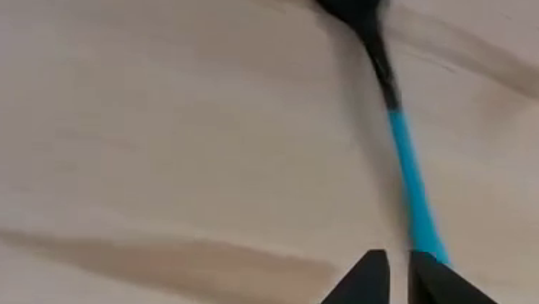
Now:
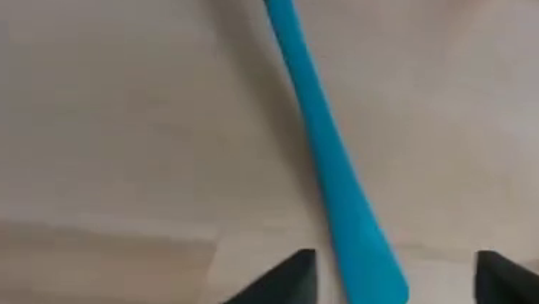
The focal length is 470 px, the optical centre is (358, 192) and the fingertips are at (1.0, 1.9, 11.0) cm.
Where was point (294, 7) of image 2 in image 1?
[406, 121]
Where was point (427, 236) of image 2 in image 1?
[481, 268]
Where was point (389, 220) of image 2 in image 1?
[455, 255]
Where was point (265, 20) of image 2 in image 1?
[385, 127]
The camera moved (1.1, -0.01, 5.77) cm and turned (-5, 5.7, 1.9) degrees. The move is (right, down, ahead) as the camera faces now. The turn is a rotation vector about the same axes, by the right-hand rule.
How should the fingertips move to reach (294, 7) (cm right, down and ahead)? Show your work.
Same point in image 1: (406, 121)
Lens distortion: small
Without the rotation = (406, 121) rotated by (5, -5.7, -1.9) degrees = (356, 78)
Parallax in y = 78 - 7 = 71 px
Pixels from centre = 78 - 192 = -114 px
Depth = (focal length · move down - pixels from centre · move ahead) / parallax = (470 · (-0.01) - (-114) · 5.77) / 71 = (-4.7 - (-657.78)) / 71 = 653.08 / 71 = 9.2 cm
Right of the camera = (x - centre x) · depth / focal length = (294 - 358) · 9.2 / 470 = -1.3 cm
Down from the camera = (y - centre y) · depth / focal length = (7 - 192) · 9.2 / 470 = -3.6 cm
From the fingertips = (right, down, depth) - fingertips = (-1.3, -3.6, 9.2) - (1.0, 1.9, 11.0) = (-2.3, -5.5, -1.8) cm
Between the fingers? no
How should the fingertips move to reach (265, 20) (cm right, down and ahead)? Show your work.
Same point in image 1: (385, 127)
Lens distortion: small
Without the rotation = (385, 127) rotated by (5, -5.7, -1.9) degrees = (335, 85)
Parallax in x = 335 - 265 = 70 px
Pixels from centre = 335 - 358 = -23 px
Depth = (focal length · move right - pixels from centre · move ahead) / parallax = (470 · 1.1 - (-23) · 5.77) / 70 = (517 - (-132.71)) / 70 = 649.71 / 70 = 9.3 cm
Right of the camera = (x - centre x) · depth / focal length = (265 - 358) · 9.3 / 470 = -1.8 cm
Down from the camera = (y - centre y) · depth / focal length = (20 - 192) · 9.3 / 470 = -3.4 cm
From the fingertips = (right, down, depth) - fingertips = (-1.8, -3.4, 9.3) - (1.0, 1.9, 11.0) = (-2.8, -5.3, -1.7) cm
Between the fingers? no
